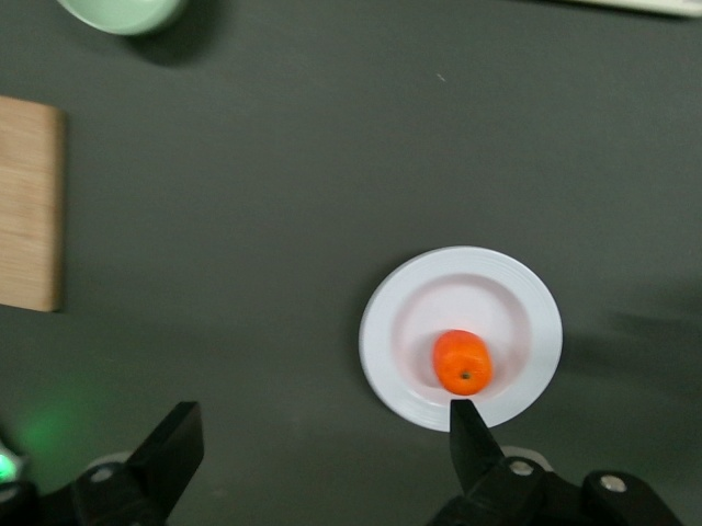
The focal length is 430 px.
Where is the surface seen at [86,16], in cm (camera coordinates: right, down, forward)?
(-25.8, -24.2, 40.6)

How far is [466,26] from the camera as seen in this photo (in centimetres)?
43.3

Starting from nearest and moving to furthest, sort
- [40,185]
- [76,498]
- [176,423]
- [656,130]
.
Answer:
1. [76,498]
2. [176,423]
3. [656,130]
4. [40,185]

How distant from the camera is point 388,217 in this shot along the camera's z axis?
47.7cm

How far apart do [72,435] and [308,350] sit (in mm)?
342

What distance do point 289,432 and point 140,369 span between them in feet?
0.664

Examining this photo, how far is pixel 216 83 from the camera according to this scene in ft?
1.495

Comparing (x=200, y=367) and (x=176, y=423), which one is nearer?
(x=176, y=423)

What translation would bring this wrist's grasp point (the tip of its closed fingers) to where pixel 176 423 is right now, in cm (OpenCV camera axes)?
(-4.5, -1.4, -3.3)

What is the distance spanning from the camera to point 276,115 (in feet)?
1.511

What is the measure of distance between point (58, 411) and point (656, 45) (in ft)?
2.676

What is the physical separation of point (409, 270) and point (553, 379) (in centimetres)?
22.7

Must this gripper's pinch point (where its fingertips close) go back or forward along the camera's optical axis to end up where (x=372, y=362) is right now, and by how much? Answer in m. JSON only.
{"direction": "forward", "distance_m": 0.316}

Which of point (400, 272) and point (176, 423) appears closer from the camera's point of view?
point (176, 423)

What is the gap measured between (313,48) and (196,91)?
13.4cm

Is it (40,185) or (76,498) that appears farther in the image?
(40,185)

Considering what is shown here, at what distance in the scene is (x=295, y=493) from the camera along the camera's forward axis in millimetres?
557

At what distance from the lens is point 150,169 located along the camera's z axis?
479 mm

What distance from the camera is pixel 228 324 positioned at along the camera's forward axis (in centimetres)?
51.3

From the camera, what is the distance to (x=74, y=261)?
1.661ft

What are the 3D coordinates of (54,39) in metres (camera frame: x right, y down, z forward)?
(-0.323, -0.246, 0.455)

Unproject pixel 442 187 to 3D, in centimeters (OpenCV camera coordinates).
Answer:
(9.7, -8.8, 46.7)

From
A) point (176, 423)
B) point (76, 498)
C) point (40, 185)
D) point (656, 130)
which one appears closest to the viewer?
point (76, 498)

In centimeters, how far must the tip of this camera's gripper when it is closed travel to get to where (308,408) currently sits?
38.6

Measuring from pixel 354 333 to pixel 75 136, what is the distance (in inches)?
15.37

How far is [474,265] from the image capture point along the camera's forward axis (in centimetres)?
45.8

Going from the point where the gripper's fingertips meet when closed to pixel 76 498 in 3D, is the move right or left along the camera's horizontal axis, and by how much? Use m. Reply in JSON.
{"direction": "left", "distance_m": 0.054}
